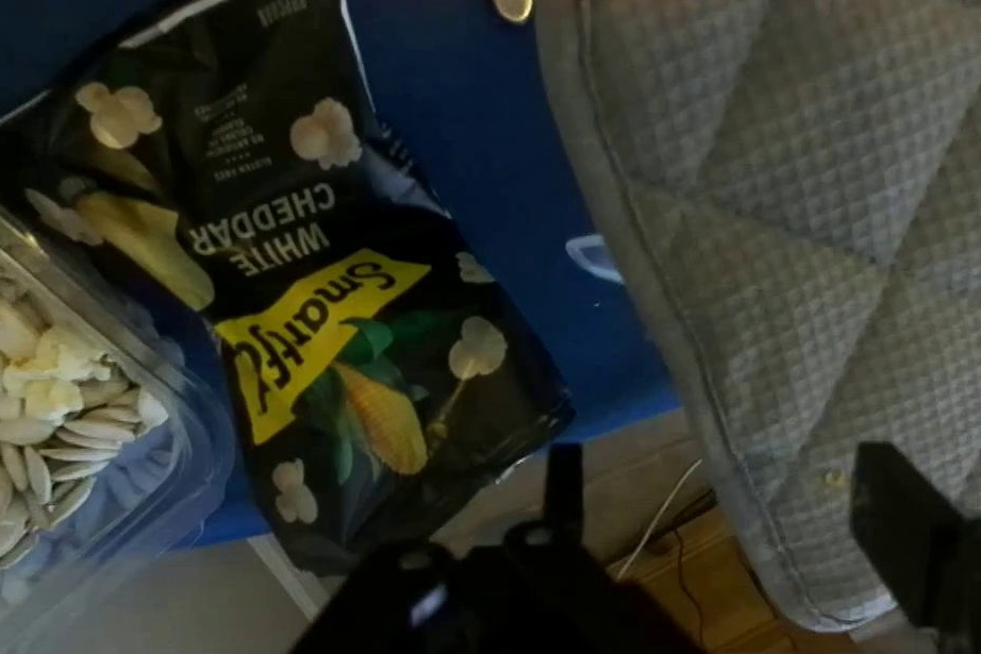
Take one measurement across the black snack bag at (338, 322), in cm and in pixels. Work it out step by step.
Actual size: about 16.1 cm
Edge pixels: (122, 45), (473, 494)
Size in the image = sqrt((473 - 122)^2 + (494 - 45)^2) = 570 px
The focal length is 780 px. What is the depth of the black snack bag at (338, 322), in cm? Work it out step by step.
Distance = focal length * actual size / size in the image = 780 * 16.1 / 570 = 22.0 cm
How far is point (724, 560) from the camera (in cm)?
142.0
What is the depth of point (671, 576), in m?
1.440
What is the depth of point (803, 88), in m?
0.160
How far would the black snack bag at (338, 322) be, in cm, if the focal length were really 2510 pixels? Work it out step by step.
Distance = focal length * actual size / size in the image = 2510 * 16.1 / 570 = 70.9 cm
